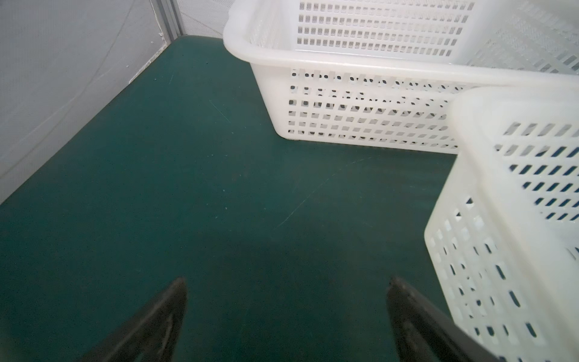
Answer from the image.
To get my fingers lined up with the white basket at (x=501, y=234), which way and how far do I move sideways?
Estimate: 0.074 metres right.
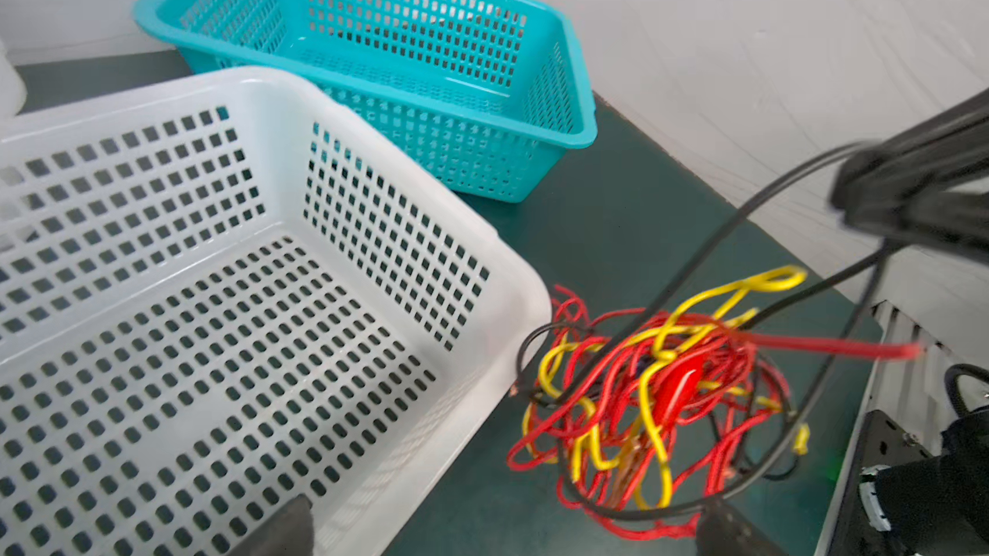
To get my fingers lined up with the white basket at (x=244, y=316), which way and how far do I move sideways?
Estimate: 0.181 metres left.
